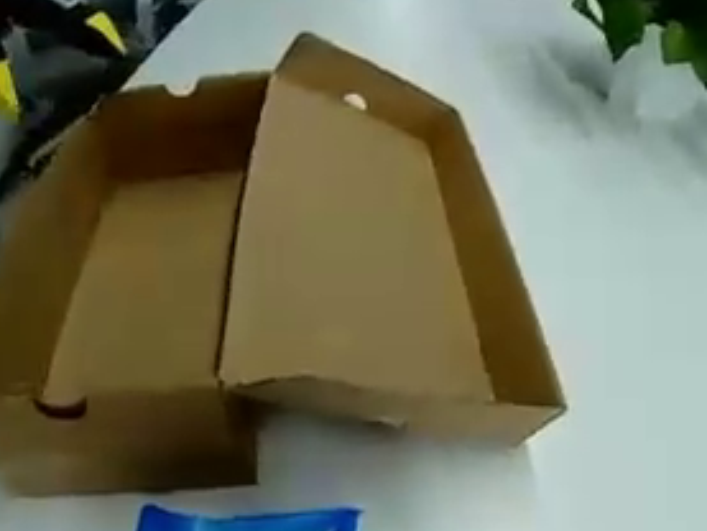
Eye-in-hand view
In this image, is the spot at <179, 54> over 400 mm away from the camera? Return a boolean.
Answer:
true
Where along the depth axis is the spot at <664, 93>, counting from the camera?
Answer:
~54.8 cm
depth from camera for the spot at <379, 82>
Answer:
~43.0 cm
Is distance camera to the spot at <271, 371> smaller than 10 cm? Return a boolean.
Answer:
false
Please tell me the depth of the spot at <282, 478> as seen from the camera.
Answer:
~26.4 cm
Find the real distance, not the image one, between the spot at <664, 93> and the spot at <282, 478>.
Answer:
~58.9 cm
